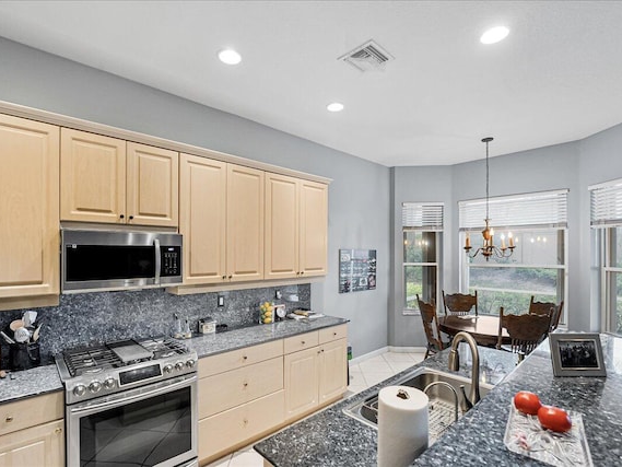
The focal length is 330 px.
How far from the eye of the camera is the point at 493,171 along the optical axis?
16.4 ft

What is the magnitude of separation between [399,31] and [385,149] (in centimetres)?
253

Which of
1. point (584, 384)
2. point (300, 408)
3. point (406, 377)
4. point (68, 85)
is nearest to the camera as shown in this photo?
point (584, 384)

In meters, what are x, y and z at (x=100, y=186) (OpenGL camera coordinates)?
(-1.47, 0.33, -2.31)

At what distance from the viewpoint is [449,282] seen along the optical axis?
17.5 feet

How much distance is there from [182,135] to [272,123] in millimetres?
1027

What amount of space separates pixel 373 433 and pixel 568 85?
3.18 m

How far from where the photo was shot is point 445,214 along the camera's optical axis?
5420 mm

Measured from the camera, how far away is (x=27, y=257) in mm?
2023

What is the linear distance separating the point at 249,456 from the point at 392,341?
10.6 feet

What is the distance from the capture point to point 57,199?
2.14 meters

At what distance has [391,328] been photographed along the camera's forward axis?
5.38m

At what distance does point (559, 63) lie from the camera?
2494 mm

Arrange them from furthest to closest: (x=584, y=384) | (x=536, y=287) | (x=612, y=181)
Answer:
1. (x=536, y=287)
2. (x=612, y=181)
3. (x=584, y=384)

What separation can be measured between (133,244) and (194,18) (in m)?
1.55

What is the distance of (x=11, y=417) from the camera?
5.71 feet

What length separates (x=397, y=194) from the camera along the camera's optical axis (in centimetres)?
545

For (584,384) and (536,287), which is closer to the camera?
(584,384)

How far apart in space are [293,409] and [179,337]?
1263 mm

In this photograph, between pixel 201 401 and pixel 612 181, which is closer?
pixel 201 401

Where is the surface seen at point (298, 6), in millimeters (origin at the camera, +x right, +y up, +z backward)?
(-69, 1304, -1914)

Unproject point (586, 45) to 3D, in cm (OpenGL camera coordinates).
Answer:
(185, 126, -226)
